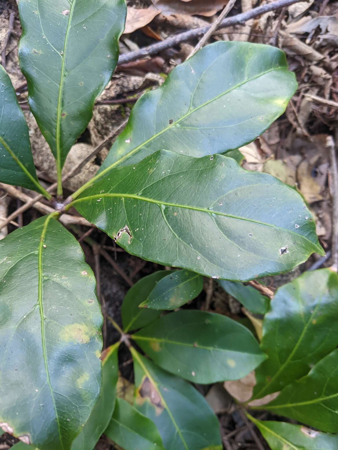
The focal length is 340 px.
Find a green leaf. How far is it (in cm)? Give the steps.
Location: (202, 217)
Edges: (81, 195), (316, 236)
Span in the image = √((316 - 81)² + (236 - 195)²) = 239 px
Physical span ≈ 14.5 cm
Depth = focal length × physical span / span in the image = 340 × 14.5 / 239 = 20.6 cm
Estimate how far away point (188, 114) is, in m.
0.264
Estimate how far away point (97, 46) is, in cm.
25.3
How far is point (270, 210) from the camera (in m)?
0.202
